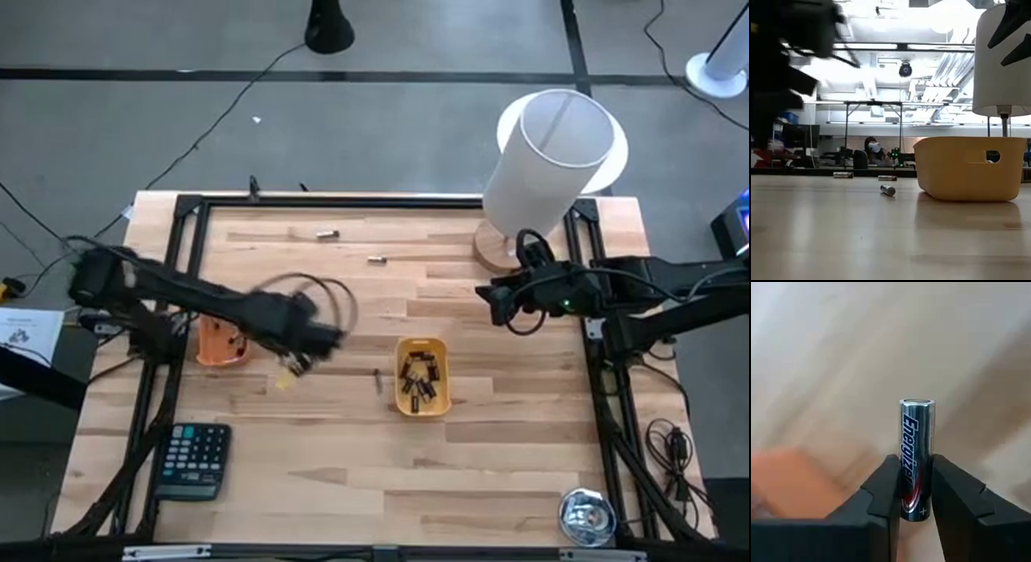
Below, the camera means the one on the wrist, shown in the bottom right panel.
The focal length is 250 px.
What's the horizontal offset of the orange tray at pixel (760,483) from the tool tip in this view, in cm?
Should be 9.0 cm to the left.

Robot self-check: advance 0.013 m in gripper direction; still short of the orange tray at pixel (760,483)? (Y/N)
Y.

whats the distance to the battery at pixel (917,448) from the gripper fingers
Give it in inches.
About 0.9 in from the battery at pixel (917,448).

